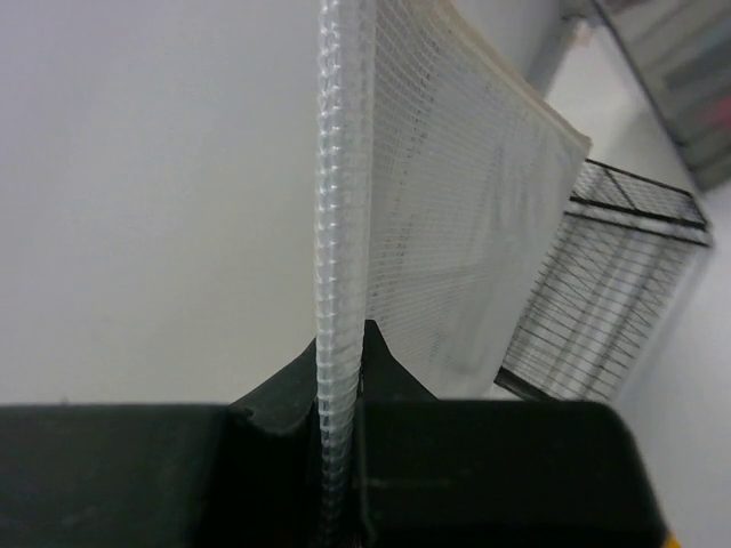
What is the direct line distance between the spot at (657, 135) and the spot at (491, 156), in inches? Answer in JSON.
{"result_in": 19.9}
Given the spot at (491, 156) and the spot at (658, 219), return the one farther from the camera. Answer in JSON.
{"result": "spot at (658, 219)"}
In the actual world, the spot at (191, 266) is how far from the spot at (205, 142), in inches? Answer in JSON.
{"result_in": 6.0}
